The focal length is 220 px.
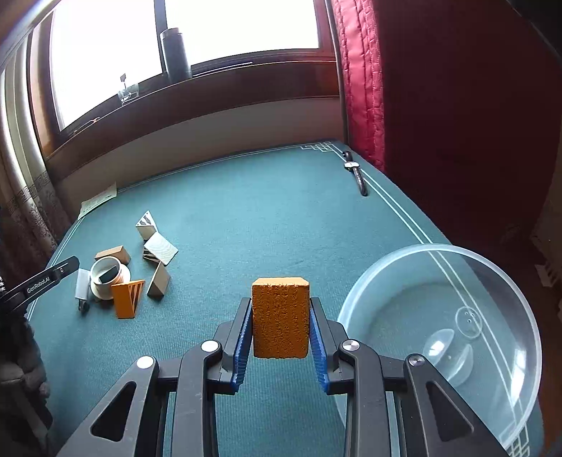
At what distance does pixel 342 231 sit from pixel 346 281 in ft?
0.26

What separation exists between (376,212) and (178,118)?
21.22 inches

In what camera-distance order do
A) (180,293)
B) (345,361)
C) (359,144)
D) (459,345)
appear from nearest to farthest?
(345,361) → (459,345) → (180,293) → (359,144)

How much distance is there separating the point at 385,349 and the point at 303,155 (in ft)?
1.43

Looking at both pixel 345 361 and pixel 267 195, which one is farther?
pixel 267 195

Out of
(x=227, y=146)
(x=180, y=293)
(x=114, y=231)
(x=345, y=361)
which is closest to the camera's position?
(x=345, y=361)

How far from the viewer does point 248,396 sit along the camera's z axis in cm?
13.6

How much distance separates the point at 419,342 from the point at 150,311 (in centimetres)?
27.8

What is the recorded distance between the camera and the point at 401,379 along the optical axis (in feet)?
0.19

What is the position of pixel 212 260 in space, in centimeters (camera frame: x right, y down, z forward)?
(-8.4, 3.8, 26.1)

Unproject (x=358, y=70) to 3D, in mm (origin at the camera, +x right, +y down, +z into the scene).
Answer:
(160, -337, 360)

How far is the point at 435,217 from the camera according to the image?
47.1 cm

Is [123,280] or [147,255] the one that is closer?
[123,280]

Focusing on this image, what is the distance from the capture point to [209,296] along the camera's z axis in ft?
0.72

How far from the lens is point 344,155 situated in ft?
1.51

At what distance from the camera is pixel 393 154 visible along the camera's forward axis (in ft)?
1.24

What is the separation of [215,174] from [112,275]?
30.9 centimetres

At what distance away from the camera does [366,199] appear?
32.6cm

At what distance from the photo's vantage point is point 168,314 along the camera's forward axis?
20.3 centimetres

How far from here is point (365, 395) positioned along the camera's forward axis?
0.157ft

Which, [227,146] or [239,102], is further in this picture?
[227,146]

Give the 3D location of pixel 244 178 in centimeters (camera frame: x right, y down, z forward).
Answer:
(-7.3, -10.1, 43.0)

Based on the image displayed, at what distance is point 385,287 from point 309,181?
0.810 ft
